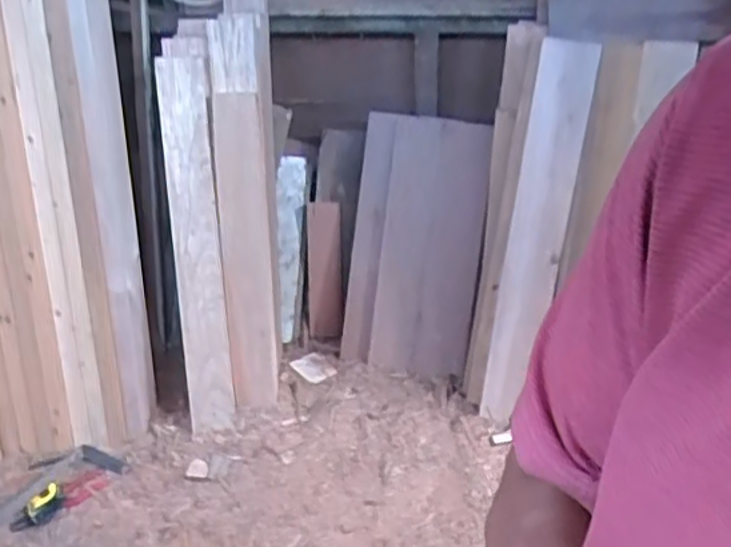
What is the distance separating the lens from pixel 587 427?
14.20 inches

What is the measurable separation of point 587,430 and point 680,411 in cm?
9.4

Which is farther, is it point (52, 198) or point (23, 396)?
point (23, 396)

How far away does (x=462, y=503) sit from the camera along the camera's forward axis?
1.466 metres

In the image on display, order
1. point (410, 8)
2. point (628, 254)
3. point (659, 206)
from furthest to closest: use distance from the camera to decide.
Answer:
point (410, 8) → point (628, 254) → point (659, 206)

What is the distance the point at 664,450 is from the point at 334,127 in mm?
1814

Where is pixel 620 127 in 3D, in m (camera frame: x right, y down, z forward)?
(0.500, -0.286, 1.466)

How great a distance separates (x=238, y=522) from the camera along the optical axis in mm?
1450

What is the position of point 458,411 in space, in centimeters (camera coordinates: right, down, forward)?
(20.3, 30.2, 164.1)

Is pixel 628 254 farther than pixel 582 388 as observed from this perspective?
No

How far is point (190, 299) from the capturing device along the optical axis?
60.15 inches

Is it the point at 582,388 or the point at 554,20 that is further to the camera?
the point at 554,20

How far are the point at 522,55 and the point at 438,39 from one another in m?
0.314

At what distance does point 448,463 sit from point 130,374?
0.692 meters

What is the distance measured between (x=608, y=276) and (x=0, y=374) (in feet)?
4.727

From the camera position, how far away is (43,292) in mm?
1440

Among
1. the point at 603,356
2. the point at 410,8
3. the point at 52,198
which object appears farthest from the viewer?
the point at 410,8

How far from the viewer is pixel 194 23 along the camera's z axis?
158.4cm

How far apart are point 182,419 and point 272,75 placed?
85.2 cm

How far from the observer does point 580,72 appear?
1.413m

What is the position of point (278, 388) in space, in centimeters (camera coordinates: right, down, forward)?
(-19.3, 25.4, 165.5)

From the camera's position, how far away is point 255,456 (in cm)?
153.7

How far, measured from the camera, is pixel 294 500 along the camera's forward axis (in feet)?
4.853
